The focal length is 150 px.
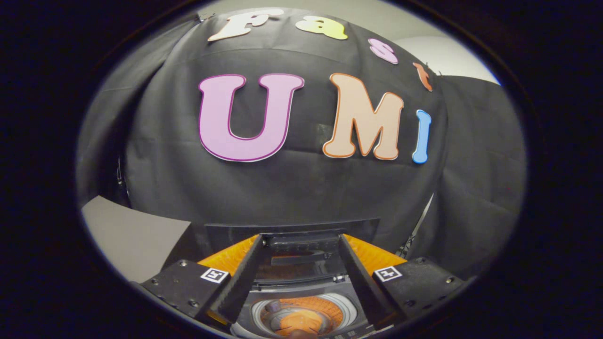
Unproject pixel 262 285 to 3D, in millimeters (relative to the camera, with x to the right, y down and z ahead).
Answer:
(-101, 300, 266)

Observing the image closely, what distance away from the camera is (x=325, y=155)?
1.529 ft

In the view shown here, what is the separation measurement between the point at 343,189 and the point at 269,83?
45.5 centimetres

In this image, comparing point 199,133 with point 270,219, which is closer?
point 199,133

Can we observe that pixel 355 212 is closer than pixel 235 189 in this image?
No

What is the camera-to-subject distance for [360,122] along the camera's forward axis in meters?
0.46

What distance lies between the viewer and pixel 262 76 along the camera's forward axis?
1.154 feet

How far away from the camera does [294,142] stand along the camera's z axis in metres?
0.43

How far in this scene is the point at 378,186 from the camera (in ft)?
1.82

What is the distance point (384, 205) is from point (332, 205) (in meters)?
0.26

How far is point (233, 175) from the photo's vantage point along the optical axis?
0.41 m

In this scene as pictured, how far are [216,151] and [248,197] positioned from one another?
184 mm

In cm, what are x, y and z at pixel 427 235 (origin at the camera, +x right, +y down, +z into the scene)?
(87.4, 48.7, 74.7)

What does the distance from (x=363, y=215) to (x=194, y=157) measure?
0.65 m

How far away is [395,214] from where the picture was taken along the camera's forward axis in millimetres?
632

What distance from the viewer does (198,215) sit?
40.7 centimetres
